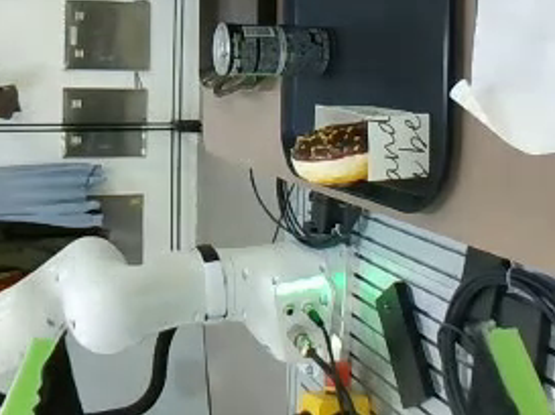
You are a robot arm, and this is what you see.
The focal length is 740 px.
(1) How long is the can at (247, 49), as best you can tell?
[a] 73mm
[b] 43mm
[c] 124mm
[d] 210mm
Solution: c
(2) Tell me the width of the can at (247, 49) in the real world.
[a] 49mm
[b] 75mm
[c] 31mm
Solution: a
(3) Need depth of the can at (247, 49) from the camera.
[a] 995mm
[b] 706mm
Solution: b
